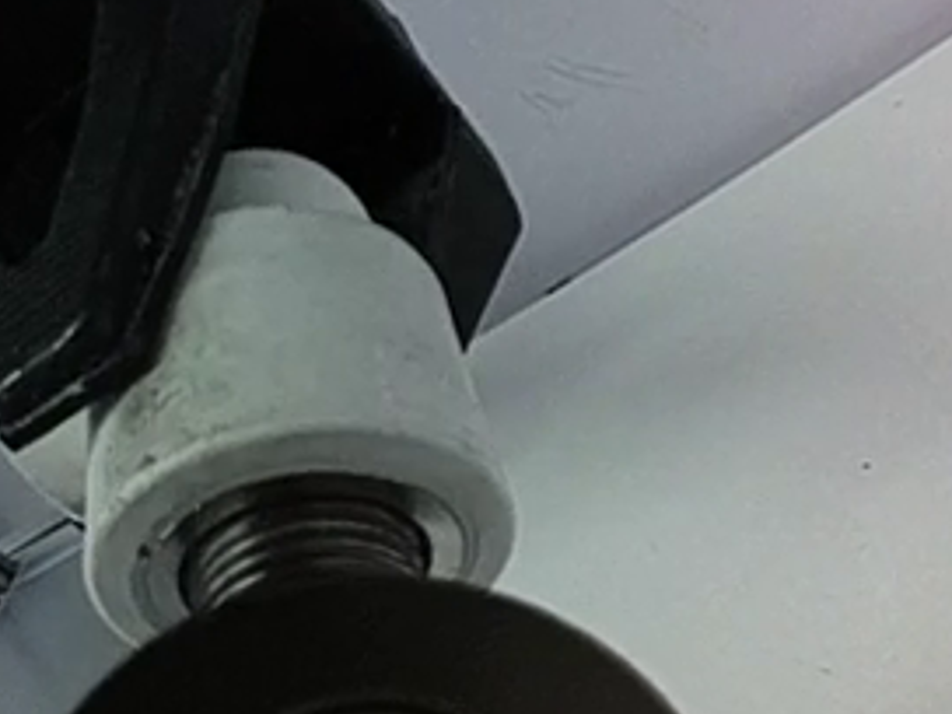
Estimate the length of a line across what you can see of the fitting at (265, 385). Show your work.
Physical span ≈ 3.3 cm
Endpoints: (91, 415), (464, 351)
Span in pixels = √((464 - 91)² + (415 - 351)²) = 378 px
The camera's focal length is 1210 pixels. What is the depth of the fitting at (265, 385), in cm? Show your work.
Depth = focal length · physical span / span in pixels = 1210 · 3.3 / 378 = 10.6 cm
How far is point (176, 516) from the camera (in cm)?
9.3
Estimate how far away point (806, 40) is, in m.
0.75
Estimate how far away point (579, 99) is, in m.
0.75
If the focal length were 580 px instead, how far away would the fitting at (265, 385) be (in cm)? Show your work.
Depth = focal length · physical span / span in pixels = 580 · 3.3 / 378 = 5.1 cm
